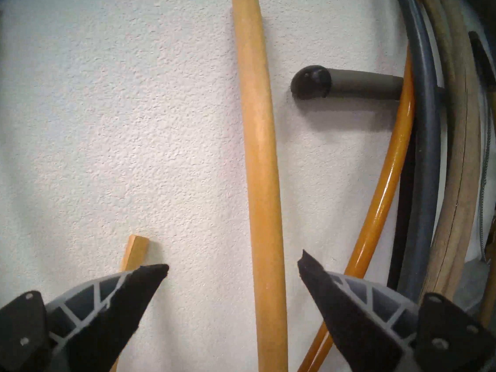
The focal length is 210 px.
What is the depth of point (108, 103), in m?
0.223
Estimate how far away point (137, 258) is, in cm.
25.4
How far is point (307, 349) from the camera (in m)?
0.394
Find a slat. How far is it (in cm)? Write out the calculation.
Pixel: (260, 179)
Edge pixels: (249, 215), (281, 213)
Apparent size = sqrt((281 - 249)**2 + (215 - 213)**2) = 32 px
Actual size ~ 2.9 cm
Distance from the camera = focal length * actual size / apparent size = 210 * 2.9 / 32 = 19.0 cm
